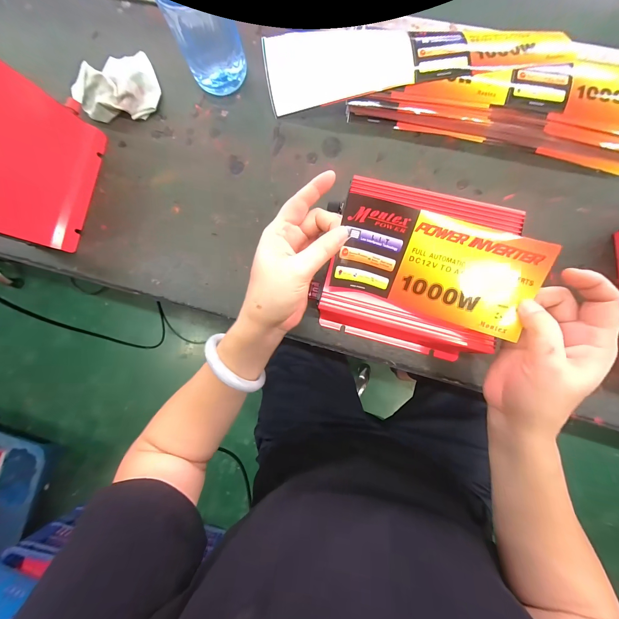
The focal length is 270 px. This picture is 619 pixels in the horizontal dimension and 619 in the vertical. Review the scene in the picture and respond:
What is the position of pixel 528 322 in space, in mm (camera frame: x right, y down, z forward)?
(168, 10, 206)

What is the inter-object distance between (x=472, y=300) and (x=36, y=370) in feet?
5.06

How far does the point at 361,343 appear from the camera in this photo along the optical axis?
0.32m

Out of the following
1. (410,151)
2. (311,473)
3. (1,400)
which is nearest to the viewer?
(311,473)

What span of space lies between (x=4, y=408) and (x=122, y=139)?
128.1cm

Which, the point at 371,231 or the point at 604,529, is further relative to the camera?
the point at 604,529

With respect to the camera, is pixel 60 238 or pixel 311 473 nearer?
pixel 311 473

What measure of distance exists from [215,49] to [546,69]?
0.36 meters

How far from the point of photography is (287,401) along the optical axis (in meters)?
0.48

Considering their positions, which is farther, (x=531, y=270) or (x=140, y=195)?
(x=140, y=195)

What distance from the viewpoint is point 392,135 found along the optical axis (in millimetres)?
337

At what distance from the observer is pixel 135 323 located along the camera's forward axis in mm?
1171

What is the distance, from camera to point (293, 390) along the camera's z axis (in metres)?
0.49

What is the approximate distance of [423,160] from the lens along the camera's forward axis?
1.091 feet

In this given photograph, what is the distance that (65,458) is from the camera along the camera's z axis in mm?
963

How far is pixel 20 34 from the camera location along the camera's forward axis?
36.4cm

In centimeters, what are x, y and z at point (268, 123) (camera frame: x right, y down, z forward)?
(-5.4, -24.3, 35.2)

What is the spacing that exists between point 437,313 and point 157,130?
421 millimetres

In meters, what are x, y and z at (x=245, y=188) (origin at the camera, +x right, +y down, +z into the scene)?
(-0.083, -0.157, 0.349)

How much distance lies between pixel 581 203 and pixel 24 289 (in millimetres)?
1658

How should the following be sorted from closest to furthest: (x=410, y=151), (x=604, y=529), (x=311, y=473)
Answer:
(x=311, y=473)
(x=410, y=151)
(x=604, y=529)

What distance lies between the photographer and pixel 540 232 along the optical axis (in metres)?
0.32

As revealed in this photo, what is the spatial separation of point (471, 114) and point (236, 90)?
0.976 feet
